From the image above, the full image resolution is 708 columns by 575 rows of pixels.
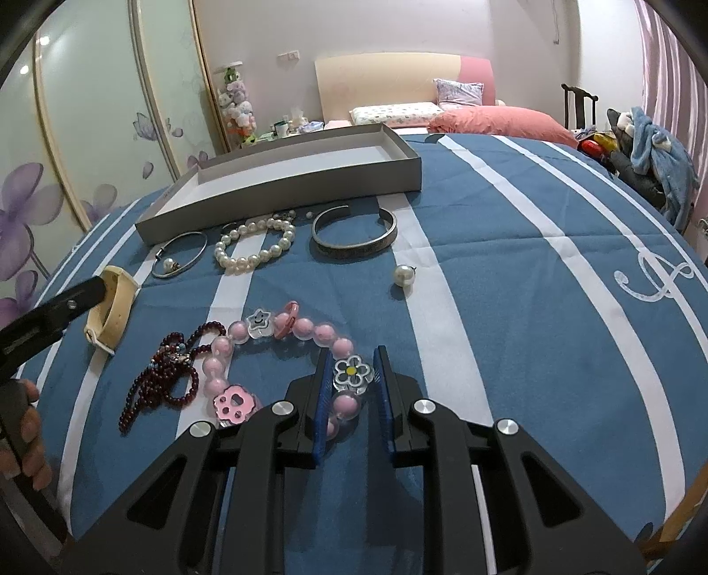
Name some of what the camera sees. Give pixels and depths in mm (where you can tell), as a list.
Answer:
- dark cuff [354,234]: 210 mm
- cloth-covered table [530,288]: 147 mm
- pink bead bracelet [305,329]
- dark red bead string [163,375]
- loose pearl [403,275]: 158 mm

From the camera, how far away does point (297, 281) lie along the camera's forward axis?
0.178 m

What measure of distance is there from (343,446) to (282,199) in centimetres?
21.6

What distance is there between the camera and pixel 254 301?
0.556 ft

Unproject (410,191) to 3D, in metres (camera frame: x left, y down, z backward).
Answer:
(-0.055, -0.093, -0.252)

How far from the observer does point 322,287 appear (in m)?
0.171

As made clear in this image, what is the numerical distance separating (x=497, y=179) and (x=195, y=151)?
1941mm

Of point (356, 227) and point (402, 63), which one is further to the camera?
point (402, 63)

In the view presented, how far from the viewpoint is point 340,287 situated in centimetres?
16.9

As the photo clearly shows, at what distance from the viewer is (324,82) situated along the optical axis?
165.6 cm

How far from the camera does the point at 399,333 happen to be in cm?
13.9

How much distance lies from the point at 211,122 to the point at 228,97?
0.273 metres

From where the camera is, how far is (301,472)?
0.094m

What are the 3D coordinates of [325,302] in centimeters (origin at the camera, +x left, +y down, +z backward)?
(1.7, 0.9, -16.1)

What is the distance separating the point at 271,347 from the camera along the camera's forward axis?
14.2 cm

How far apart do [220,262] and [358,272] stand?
11.3 cm

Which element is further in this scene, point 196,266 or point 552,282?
point 196,266

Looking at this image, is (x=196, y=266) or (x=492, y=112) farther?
(x=492, y=112)
